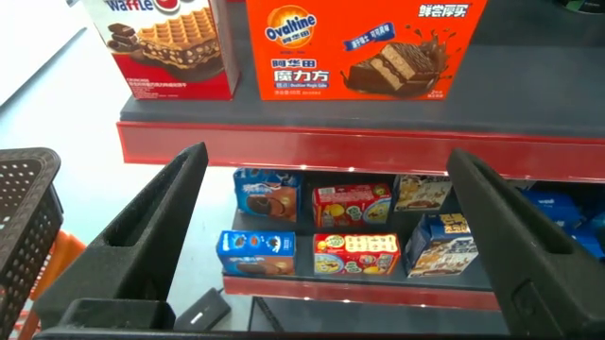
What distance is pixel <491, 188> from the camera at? The depth is 3.9 in.
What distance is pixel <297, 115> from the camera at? The depth is 10.4 in.
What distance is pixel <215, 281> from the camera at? The depth is 42.8 in.
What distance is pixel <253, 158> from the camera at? The depth is 10.9 in.
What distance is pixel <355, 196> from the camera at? The depth is 22.8 in.
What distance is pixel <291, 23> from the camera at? The depth is 8.8 in.
